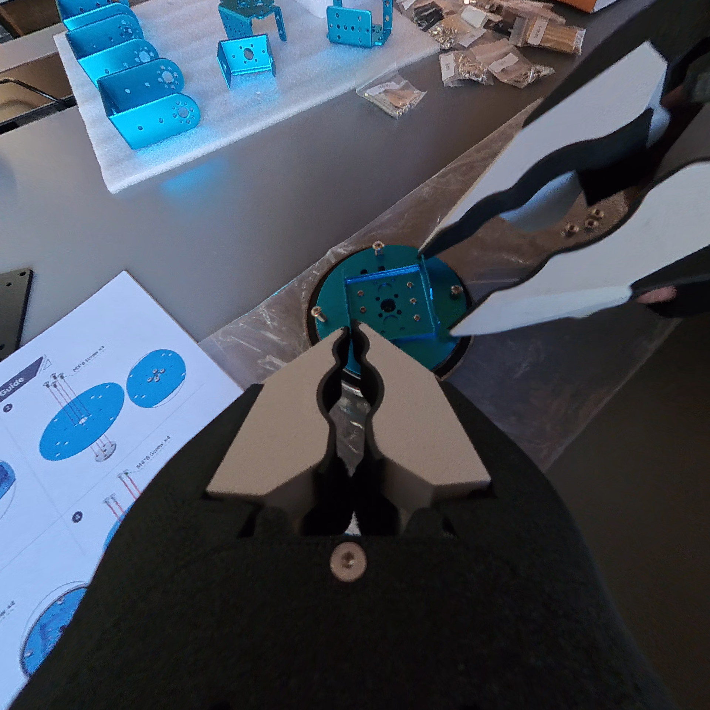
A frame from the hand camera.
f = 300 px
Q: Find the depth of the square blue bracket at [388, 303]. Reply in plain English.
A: Close to 162 mm.
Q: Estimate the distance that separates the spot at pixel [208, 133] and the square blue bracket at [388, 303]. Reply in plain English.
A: Roughly 228 mm in a straight line.
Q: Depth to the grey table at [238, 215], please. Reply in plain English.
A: It's roughly 221 mm from the lens.
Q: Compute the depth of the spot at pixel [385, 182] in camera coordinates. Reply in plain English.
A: 221 mm, roughly.
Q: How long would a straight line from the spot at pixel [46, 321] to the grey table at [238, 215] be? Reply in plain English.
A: The distance is about 146 mm.
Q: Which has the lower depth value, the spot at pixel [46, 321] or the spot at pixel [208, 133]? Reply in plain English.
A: The spot at pixel [46, 321] is nearer the lens.
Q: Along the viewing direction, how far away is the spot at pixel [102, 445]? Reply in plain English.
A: I'd say 166 mm.
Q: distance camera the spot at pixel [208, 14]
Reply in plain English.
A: Its depth is about 320 mm.
